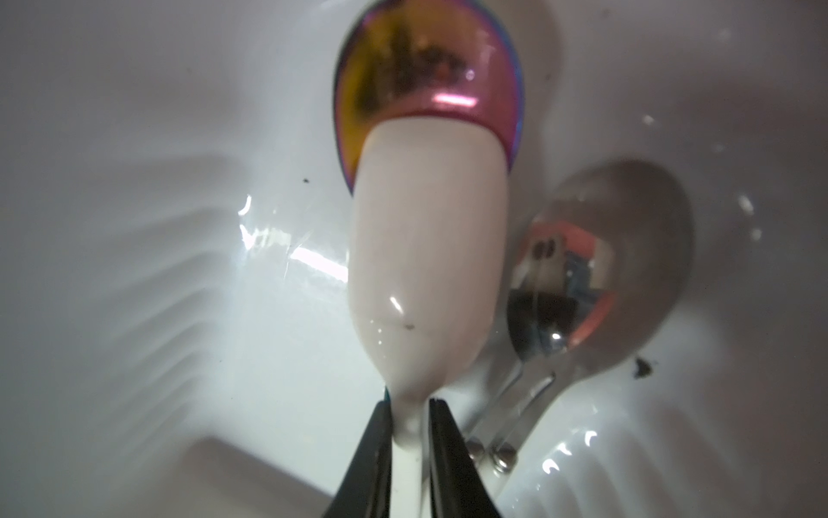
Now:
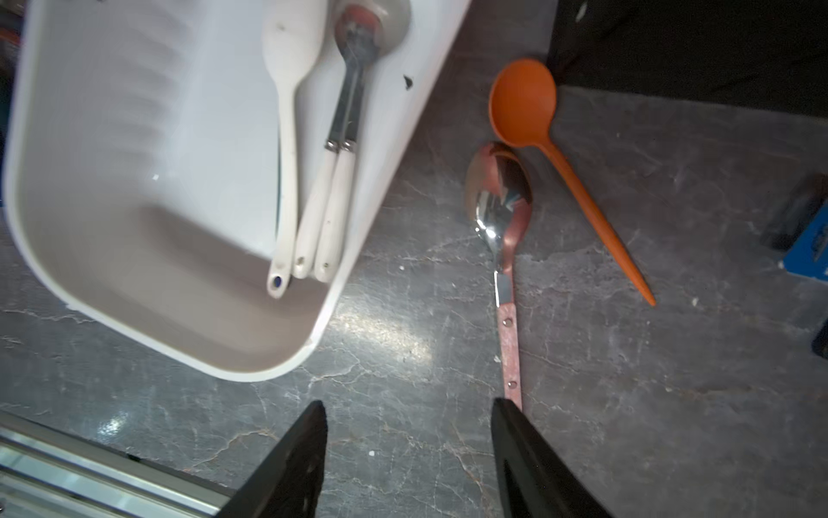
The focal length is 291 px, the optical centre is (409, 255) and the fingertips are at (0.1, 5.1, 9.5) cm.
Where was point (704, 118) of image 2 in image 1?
out of view
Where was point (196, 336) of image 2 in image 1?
out of view
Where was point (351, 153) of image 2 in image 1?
[504, 474]
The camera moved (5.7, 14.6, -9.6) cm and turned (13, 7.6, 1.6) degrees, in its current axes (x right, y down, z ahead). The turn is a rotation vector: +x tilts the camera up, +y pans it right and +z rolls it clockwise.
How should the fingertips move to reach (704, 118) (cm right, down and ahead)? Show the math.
In image 1: out of view, so can't triangulate
Estimated depth ≈ 18.0 cm
Right of the camera ≈ 18.4 cm
Down from the camera ≈ -7.9 cm
Offset = (right, down, depth) - fingertips = (18.4, -7.9, 18.0) - (0.1, 5.1, 9.5) = (18.3, -13.0, 8.5) cm
Between the fingers? no
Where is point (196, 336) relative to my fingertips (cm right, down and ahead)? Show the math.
In image 1: out of view, so can't triangulate
Estimated depth ≈ 16.5 cm
Right of the camera ≈ -12.1 cm
Down from the camera ≈ 4.3 cm
Offset = (right, down, depth) - fingertips = (-12.1, 4.3, 16.5) - (0.1, 5.1, 9.5) = (-12.2, -0.8, 7.0) cm
Between the fingers? no
